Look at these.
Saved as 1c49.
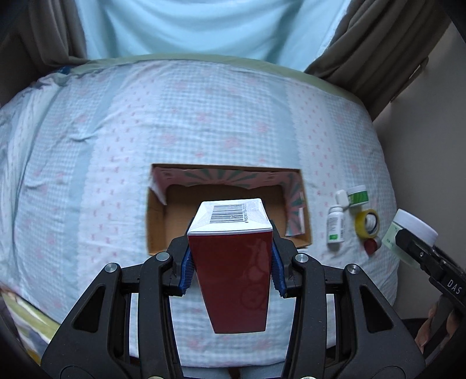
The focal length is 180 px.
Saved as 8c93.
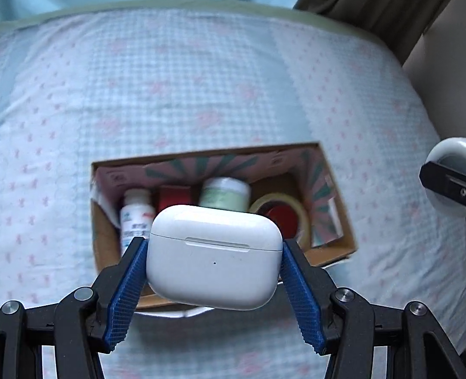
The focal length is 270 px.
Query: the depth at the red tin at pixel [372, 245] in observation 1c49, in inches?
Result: 15.7
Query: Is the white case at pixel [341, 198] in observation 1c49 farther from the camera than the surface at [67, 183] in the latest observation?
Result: yes
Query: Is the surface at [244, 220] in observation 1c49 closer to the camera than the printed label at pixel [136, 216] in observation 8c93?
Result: yes
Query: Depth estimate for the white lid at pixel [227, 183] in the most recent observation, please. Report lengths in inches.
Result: 13.5
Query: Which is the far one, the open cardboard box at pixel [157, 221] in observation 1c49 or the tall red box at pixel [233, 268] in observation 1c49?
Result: open cardboard box
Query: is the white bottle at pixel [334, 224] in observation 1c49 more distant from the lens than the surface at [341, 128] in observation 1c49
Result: no
